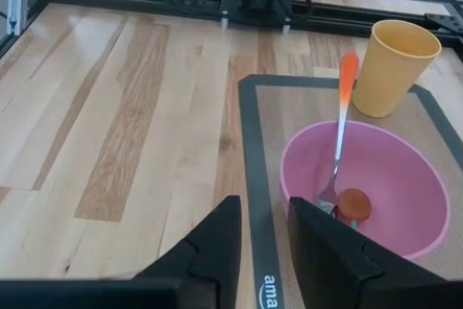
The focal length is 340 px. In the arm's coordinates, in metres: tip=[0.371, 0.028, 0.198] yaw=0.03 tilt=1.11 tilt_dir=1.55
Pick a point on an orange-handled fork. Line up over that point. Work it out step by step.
Orange-handled fork: at (342, 119)
Where the gripper would land: below the image
Error right in the image ≈ 0.112 m
Error up in the image ≈ 0.195 m
Image right, in the arm's axes = (cos(yaw), sin(yaw)) = (cos(0.03), sin(0.03)) = (1.000, 0.030)
Image up, in the arm's axes = (-sin(yaw), cos(yaw)) = (-0.030, 1.000)
Move = error right × image right + error up × image up = 0.112 × (1.000, 0.030) + 0.195 × (-0.030, 1.000) = (0.106, 0.198) m
Goal = tip + move = (0.371, 0.028) + (0.106, 0.198) = (0.477, 0.226) m
Length of the move = √(0.106² + 0.198²) = 0.225 m
Lined up before moving (within 0.02 m)? 0.225 ≥ 0.02, so no
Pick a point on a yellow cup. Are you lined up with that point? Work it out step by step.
Yellow cup: at (399, 65)
Where the gripper would land: below the image
Error right in the image ≈ 0.193 m
Error up in the image ≈ 0.278 m
Image right, in the arm's axes = (cos(yaw), sin(yaw)) = (cos(0.03), sin(0.03)) = (1.000, 0.030)
Image up, in the arm's axes = (-sin(yaw), cos(yaw)) = (-0.030, 1.000)
Move = error right × image right + error up × image up = 0.193 × (1.000, 0.030) + 0.278 × (-0.030, 1.000) = (0.185, 0.284) m
Goal = tip + move = (0.371, 0.028) + (0.185, 0.284) = (0.556, 0.312) m
Length of the move = √(0.185² + 0.284²) = 0.339 m
Lined up (within 0.02 m)? 0.339 ≥ 0.02, so no
